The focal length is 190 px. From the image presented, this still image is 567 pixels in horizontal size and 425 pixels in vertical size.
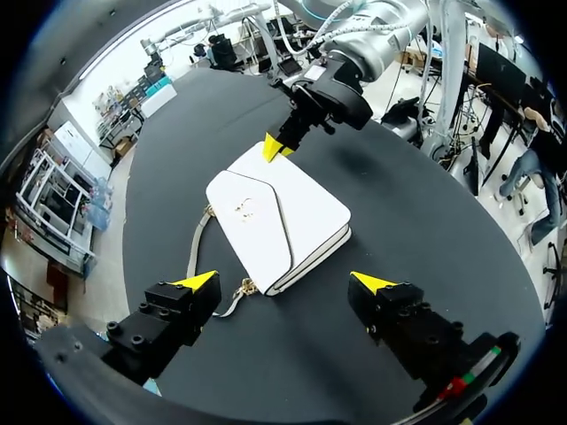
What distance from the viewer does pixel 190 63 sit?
11.105ft

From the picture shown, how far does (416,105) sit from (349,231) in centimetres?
114.1

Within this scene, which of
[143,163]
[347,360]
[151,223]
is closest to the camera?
[347,360]

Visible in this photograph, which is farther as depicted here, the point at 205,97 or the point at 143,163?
the point at 205,97

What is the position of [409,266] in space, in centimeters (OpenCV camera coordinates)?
(16.4, 7.2, 19.6)

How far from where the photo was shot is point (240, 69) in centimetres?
377.1

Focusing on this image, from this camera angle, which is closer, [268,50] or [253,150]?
[253,150]

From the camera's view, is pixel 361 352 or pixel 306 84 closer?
pixel 361 352

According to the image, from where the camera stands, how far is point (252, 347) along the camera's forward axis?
19.8 centimetres

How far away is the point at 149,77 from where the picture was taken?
2.834 m

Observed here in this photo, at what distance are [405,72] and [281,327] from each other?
149.93 inches

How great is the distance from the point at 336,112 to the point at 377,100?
2093 millimetres

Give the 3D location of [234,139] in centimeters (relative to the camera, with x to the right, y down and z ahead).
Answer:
(-12.3, -17.8, 43.5)

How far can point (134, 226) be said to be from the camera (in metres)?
0.398

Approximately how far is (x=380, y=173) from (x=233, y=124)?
406 mm

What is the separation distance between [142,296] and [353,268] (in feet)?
1.331

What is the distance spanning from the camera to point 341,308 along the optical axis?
19.8 cm

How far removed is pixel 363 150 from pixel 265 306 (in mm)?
306

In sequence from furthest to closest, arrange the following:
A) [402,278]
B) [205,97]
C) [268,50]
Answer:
1. [268,50]
2. [205,97]
3. [402,278]

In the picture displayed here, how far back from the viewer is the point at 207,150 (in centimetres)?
44.6

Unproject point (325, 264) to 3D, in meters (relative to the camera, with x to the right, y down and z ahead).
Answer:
(0.055, 0.070, 0.233)

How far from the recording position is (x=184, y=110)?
73.5cm

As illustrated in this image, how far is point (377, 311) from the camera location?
0.071 meters
